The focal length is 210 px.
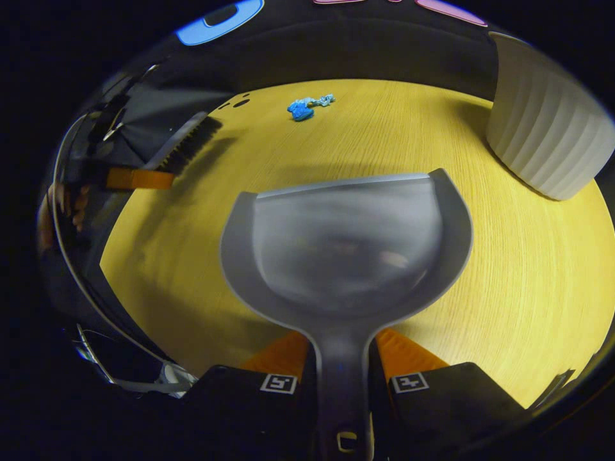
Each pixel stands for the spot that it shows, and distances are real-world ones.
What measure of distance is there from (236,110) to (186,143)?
0.30 m

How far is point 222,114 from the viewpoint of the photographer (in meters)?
0.44

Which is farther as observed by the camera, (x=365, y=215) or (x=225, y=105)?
(x=225, y=105)

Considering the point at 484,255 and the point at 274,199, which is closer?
the point at 484,255

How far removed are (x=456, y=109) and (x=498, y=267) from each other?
1.149 ft

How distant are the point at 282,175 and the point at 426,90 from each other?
41.2 cm

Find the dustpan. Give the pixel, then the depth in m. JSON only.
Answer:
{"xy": [344, 250], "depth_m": 0.166}

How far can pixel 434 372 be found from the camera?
54 mm

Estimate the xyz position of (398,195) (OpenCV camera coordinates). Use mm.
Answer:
(79, -36, 167)

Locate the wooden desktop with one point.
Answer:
(536, 275)

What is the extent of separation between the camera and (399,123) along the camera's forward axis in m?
0.24

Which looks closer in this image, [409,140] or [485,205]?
[485,205]

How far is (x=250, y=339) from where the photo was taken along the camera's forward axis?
15.5 cm

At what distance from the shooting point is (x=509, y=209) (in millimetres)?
139

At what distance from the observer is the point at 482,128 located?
20.7 centimetres

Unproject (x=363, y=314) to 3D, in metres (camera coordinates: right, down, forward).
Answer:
(0.040, 0.071, 0.136)

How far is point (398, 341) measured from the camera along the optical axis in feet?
0.32

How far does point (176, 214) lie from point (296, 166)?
0.20m

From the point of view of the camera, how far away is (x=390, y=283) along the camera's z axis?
144 mm
